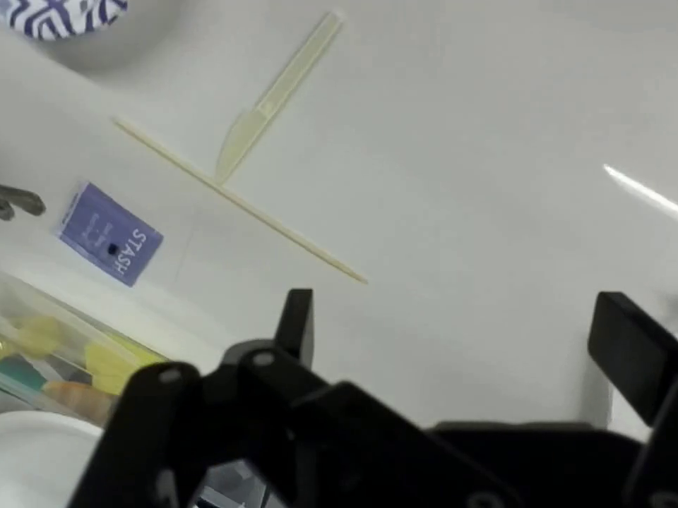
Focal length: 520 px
Taking the surface at (x=579, y=172) as the reference, how far behind it is the purple packet at (x=110, y=234) in depth? Reply in plain English. Looks like 10.9 centimetres.
What distance separates the chopstick at (x=251, y=208) from the camera? Reply in plain English. I'd say 39.3 centimetres.
Which is nearer to us in this shot, the surface at (x=347, y=176) or the surface at (x=144, y=435)? Reply in plain English. The surface at (x=144, y=435) is closest.
Based on this photo, what's the distance between the desk at (x=462, y=176) and the chopstick at (x=251, y=208)? Reply in plain English. They're about 15.7 centimetres apart.
